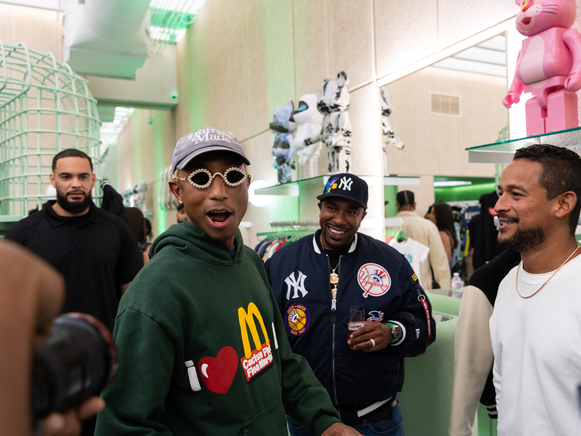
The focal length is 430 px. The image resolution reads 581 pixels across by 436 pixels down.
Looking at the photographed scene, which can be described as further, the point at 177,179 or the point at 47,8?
the point at 47,8

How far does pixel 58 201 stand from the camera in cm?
254

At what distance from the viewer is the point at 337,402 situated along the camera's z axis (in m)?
1.71

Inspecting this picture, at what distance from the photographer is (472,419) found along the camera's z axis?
1.43 m

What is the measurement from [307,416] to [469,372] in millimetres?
594

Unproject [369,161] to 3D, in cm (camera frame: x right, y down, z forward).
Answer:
(58, -41, 312)

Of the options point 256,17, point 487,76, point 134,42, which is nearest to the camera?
point 487,76

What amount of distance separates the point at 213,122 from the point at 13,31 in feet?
11.4

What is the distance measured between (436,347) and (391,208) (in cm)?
107

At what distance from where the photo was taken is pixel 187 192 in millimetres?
1172

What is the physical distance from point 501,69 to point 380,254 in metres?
1.15

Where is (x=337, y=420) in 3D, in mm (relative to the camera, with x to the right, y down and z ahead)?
(137, 586, 1231)

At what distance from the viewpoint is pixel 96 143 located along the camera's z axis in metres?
3.54

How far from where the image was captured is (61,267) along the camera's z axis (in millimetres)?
2412

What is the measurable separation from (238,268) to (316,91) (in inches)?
112

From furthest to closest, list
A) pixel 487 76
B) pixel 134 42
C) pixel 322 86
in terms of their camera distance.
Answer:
pixel 134 42
pixel 322 86
pixel 487 76

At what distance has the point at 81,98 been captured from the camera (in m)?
3.61

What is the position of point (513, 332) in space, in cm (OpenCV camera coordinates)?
(64, 33, 120)

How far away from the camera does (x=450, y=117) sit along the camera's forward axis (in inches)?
97.4

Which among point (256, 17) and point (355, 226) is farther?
point (256, 17)

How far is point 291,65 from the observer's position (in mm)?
4161

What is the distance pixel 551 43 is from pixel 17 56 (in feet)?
22.4

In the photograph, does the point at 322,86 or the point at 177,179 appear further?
the point at 322,86
